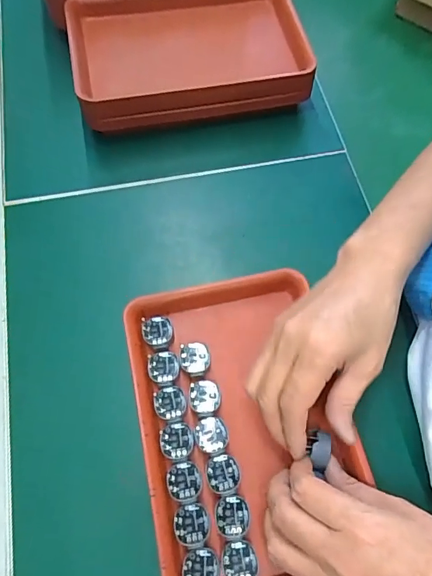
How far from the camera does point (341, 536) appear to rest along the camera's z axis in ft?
0.789

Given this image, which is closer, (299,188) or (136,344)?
(136,344)

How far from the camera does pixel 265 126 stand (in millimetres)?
492

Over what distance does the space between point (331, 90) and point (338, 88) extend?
2.3cm

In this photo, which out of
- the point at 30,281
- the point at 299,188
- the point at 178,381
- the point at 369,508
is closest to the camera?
the point at 369,508

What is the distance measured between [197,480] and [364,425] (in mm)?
134

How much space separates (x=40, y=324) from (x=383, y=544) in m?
0.313

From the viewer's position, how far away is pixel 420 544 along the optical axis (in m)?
0.232

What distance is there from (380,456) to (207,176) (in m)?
0.308

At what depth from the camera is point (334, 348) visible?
0.271m

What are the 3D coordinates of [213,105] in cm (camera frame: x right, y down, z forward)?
(-0.1, -18.3, 46.1)

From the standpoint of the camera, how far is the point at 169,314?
381 millimetres

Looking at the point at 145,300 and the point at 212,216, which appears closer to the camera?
the point at 145,300

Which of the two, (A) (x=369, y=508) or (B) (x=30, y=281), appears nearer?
(A) (x=369, y=508)

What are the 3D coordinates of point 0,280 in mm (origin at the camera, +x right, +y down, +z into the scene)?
(-190, -5, 399)

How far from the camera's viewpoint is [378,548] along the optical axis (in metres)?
0.230

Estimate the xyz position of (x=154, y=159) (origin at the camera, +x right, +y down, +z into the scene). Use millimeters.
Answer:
(-63, -133, 472)

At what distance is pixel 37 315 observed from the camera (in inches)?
15.46

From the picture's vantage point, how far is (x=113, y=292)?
16.11 inches

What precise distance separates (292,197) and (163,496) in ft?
0.983

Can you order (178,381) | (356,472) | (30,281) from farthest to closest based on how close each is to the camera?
(30,281)
(178,381)
(356,472)

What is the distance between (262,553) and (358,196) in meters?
0.331

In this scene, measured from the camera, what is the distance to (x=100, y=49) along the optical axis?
20.50 inches
